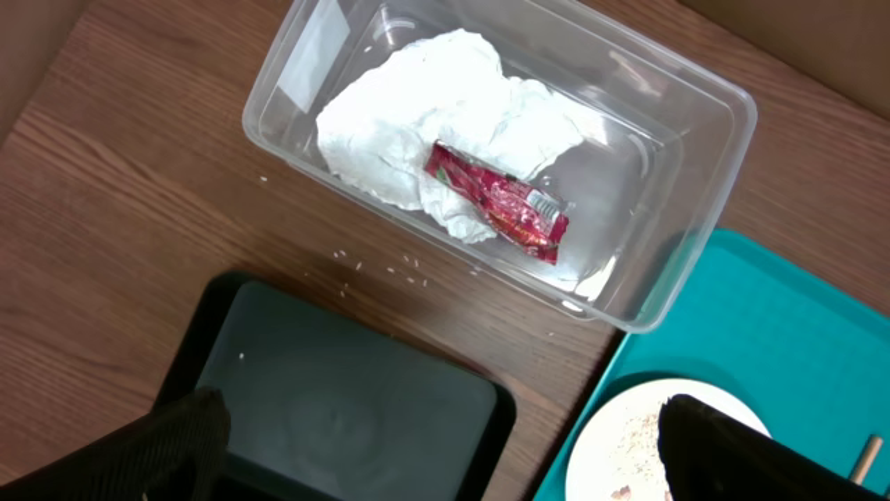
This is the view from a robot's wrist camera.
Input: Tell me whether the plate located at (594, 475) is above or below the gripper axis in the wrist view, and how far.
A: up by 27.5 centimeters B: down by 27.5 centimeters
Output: B
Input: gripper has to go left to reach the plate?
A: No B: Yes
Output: A
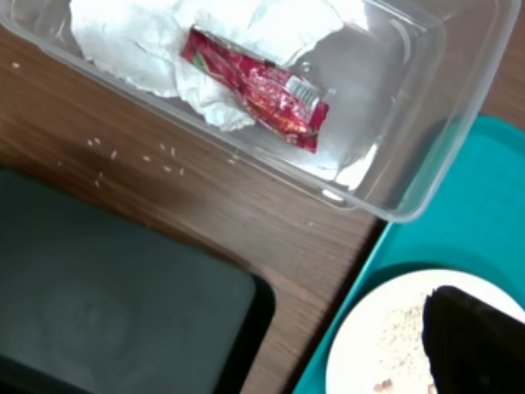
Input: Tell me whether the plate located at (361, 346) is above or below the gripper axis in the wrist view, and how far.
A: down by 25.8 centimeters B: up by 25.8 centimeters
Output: A
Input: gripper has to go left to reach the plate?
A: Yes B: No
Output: B
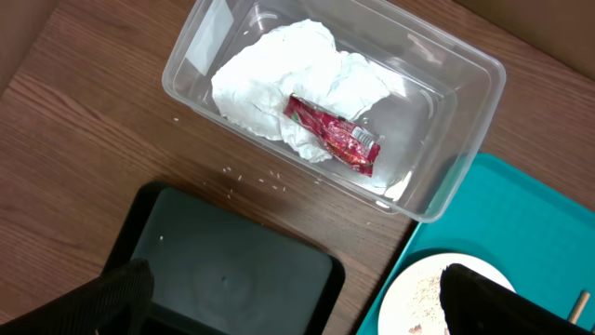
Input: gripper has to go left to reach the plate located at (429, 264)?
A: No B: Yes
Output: A
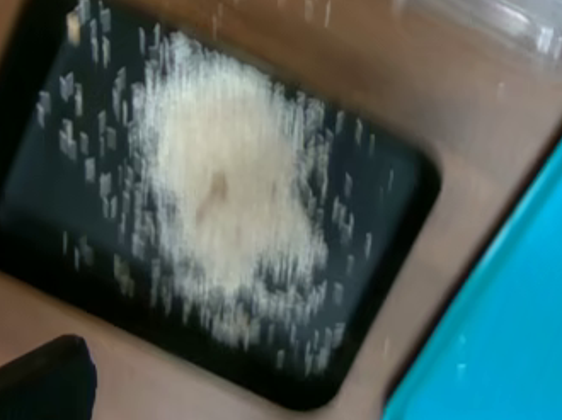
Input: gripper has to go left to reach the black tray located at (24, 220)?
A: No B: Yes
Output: B
